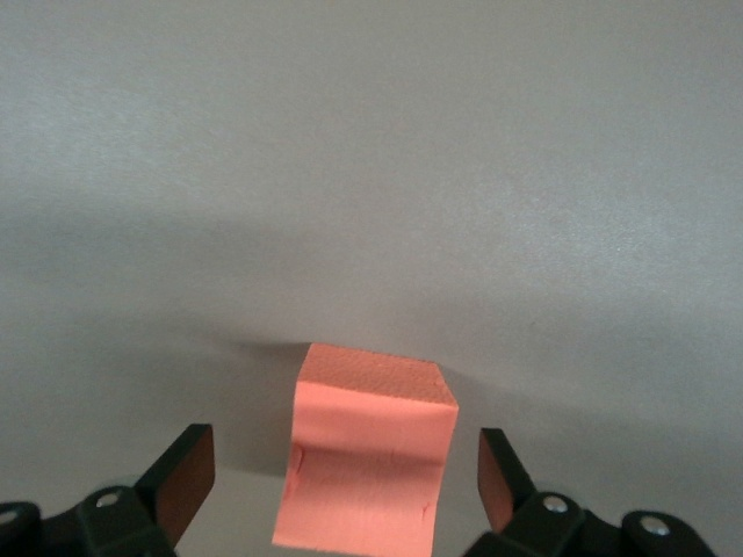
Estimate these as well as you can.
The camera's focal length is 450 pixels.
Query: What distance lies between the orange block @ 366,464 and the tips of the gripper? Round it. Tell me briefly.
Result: The orange block @ 366,464 is located 2 cm from the end effector's fingertips.
